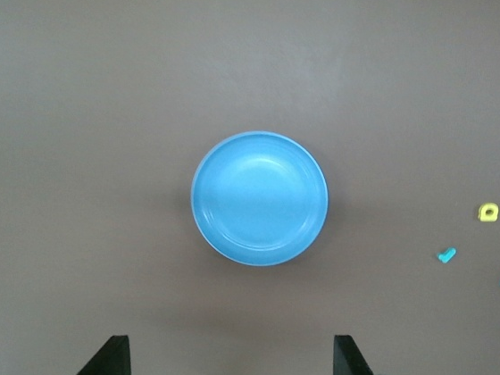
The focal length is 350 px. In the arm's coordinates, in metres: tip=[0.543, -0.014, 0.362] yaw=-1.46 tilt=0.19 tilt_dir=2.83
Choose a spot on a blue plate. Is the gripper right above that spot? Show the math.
Blue plate: pixel (258, 199)
Where the gripper would land: (266, 190)
Offset right in the image ≈ -0.011 m
Offset up in the image ≈ -0.013 m
Image right, in the arm's axes = (cos(yaw), sin(yaw)) = (cos(-1.46), sin(-1.46)) = (0.111, -0.994)
Image up, in the arm's axes = (-sin(yaw), cos(yaw)) = (0.994, 0.111)
Move = offset right × image right + offset up × image up = -0.011 × (0.111, -0.994) + (-0.013) × (0.994, 0.111) = (-0.014, 0.009) m
Goal = tip + move = (0.543, -0.014) + (-0.014, 0.009) = (0.529, -0.005) m
Distance to move = √((-0.014)² + 0.009²) = 0.017 m
Lined up (within 0.02 m)? 0.017 < 0.02, so yes
